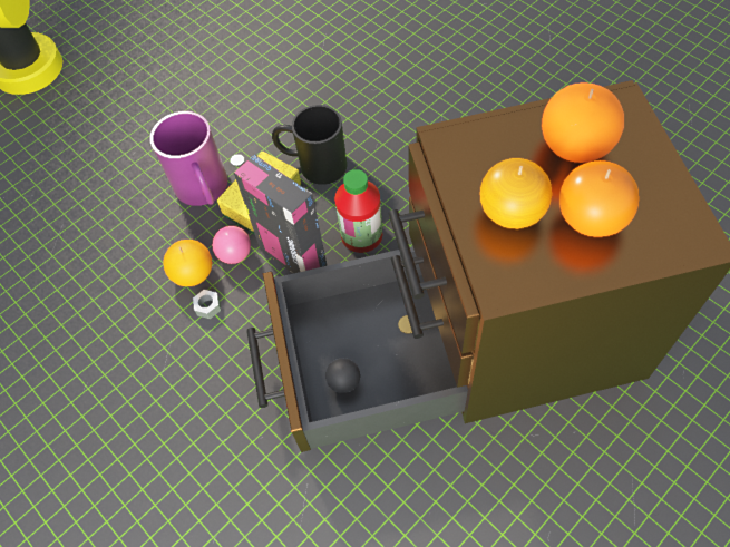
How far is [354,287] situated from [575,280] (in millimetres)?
376

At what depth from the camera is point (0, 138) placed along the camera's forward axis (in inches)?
45.83

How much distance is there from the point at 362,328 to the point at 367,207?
0.156 meters

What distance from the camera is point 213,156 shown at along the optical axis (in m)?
1.022

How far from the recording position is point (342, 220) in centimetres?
96.4

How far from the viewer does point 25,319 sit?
3.282ft

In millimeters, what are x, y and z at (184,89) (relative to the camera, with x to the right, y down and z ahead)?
(-296, -301, 1193)

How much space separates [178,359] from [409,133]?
48.0 centimetres

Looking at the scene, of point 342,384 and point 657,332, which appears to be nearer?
point 657,332

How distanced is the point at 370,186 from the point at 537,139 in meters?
0.265

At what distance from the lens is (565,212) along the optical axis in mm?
655

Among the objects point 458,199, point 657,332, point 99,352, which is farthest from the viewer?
point 99,352

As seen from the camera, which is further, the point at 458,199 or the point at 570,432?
the point at 570,432

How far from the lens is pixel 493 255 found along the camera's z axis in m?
0.674

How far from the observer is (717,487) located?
2.758 feet

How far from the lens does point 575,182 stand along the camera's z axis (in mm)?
643

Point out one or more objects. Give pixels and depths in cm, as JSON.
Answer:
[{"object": "ball", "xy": [342, 375], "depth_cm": 87.8}, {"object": "box", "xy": [281, 216], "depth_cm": 87.4}, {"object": "nut", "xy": [203, 299], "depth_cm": 99.0}]

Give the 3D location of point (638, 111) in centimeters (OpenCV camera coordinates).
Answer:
(28.0, -16.6, 74.7)
